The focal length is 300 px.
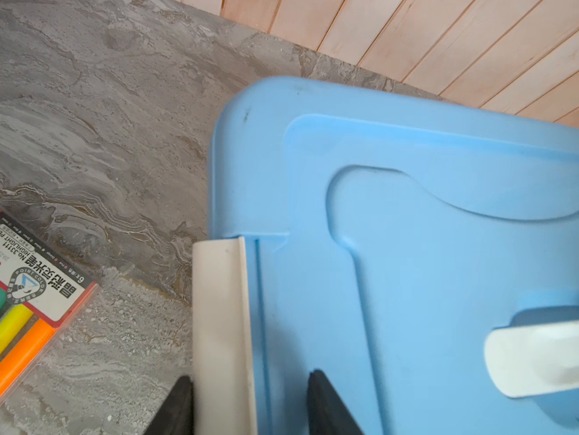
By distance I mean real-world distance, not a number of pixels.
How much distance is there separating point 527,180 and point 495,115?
38mm

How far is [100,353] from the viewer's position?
8.44 inches

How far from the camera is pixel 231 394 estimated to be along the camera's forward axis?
0.08m

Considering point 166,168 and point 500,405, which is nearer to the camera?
point 500,405

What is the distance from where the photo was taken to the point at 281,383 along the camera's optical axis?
9.4cm

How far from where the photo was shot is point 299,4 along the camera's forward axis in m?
0.37

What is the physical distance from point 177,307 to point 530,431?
22.6cm

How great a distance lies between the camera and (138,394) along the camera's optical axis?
0.22 metres

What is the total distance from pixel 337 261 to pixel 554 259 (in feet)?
0.41

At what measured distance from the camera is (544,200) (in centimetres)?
18.6

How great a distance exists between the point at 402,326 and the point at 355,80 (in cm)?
38.9

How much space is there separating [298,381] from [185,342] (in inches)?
7.07

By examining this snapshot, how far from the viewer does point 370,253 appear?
123mm

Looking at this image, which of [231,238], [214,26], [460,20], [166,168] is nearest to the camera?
[231,238]

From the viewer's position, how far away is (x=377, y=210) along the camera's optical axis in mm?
131

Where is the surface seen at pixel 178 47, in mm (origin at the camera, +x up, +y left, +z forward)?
(186, 132, 335)

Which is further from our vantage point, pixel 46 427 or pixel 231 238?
pixel 46 427

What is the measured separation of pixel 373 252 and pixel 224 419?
78 mm

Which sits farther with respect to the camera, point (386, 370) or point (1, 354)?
point (1, 354)

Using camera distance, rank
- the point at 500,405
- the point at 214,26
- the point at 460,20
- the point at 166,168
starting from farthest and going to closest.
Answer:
the point at 460,20
the point at 214,26
the point at 166,168
the point at 500,405

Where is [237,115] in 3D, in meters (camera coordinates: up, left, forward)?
(0.038, 0.021, 0.116)

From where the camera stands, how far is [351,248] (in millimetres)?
121

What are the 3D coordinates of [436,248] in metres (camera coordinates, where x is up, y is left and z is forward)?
(-0.013, -0.062, 0.139)
